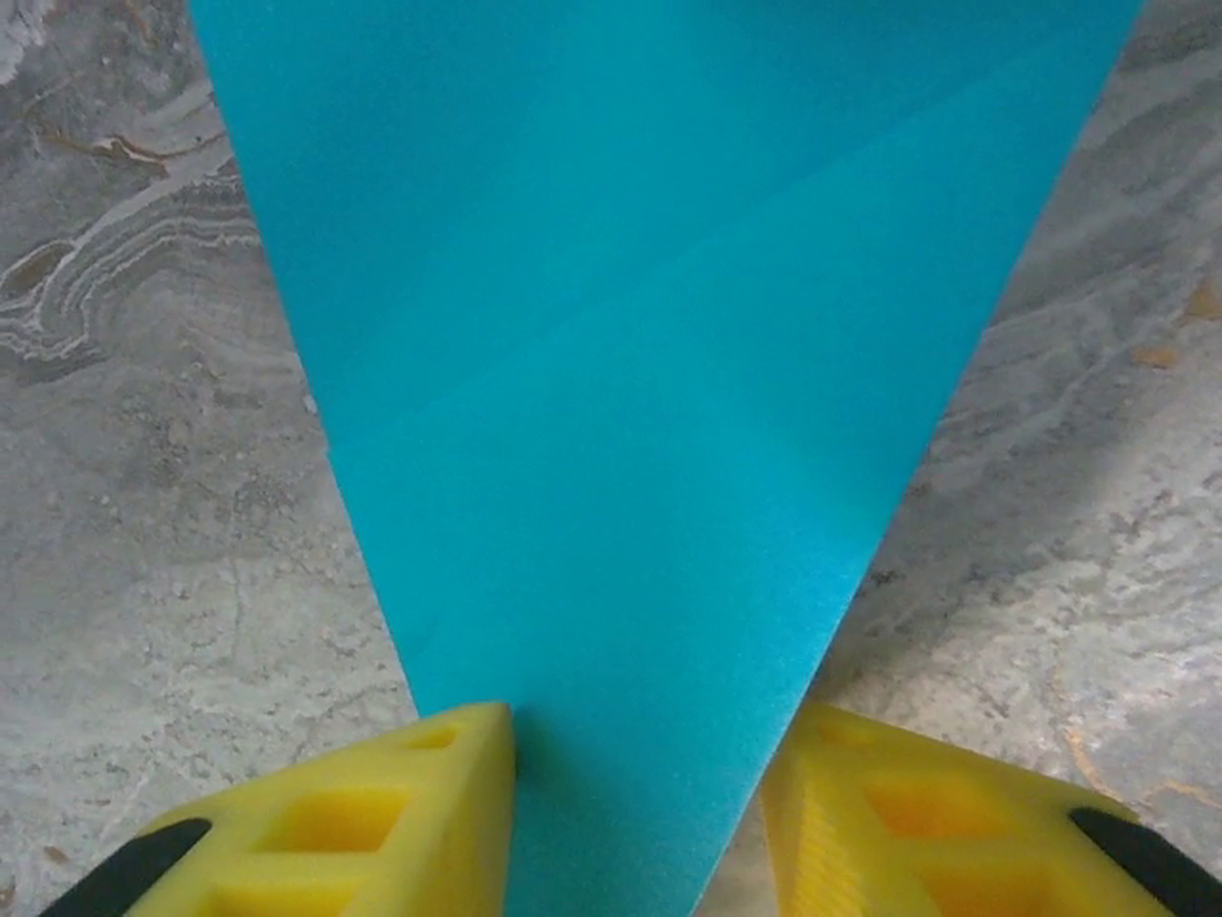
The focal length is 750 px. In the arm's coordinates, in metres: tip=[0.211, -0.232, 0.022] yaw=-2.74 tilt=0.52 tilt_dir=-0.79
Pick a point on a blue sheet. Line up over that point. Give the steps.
Blue sheet: at (642, 276)
Where the gripper would land: (630, 741)
Offset right in the image ≈ 0.002 m
Offset up in the image ≈ 0.058 m
Image right, in the arm's axes = (cos(yaw), sin(yaw)) = (cos(-2.74), sin(-2.74)) = (-0.920, -0.391)
Image up, in the arm's axes = (-sin(yaw), cos(yaw)) = (0.391, -0.920)
Move = offset right × image right + offset up × image up = 0.002 × (-0.920, -0.391) + 0.058 × (0.391, -0.920) = (0.021, -0.054) m
Goal = tip + move = (0.211, -0.232) + (0.021, -0.054) = (0.232, -0.286) m
Length of the move = √(0.021² + (-0.054)²) = 0.058 m
Lined up to begin with (within 0.02 m)? 0.058 ≥ 0.02, so no
